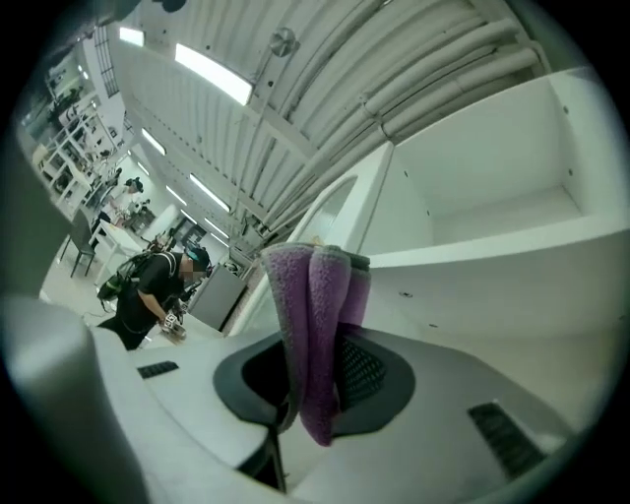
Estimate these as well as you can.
Can you see whether the folded purple cloth near (312, 325) or point (383, 257) is farther from the camera? point (383, 257)
Estimate depth: point (221, 186). 255.7 cm
What distance is there between the folded purple cloth near (312, 325) and point (383, 257)? 8.4 cm
What depth does the camera see point (264, 227) at? 283.2 cm
Compared with point (391, 234), is point (342, 333) farther from the camera? no
Point (273, 184) — depth? 221.3 cm
